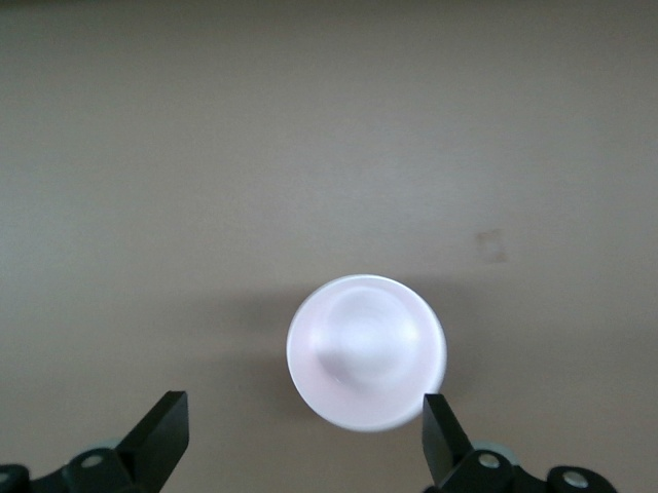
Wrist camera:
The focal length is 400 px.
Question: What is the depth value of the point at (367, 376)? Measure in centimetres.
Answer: Roughly 34.8 centimetres.

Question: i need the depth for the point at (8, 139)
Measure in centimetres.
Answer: The depth is 36.0 centimetres.

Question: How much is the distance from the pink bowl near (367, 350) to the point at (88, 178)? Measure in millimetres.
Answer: I'd say 293 millimetres.

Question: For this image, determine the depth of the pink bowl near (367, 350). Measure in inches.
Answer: It's roughly 13.7 inches from the lens.

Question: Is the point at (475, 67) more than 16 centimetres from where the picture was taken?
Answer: yes

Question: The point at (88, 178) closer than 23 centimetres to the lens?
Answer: no

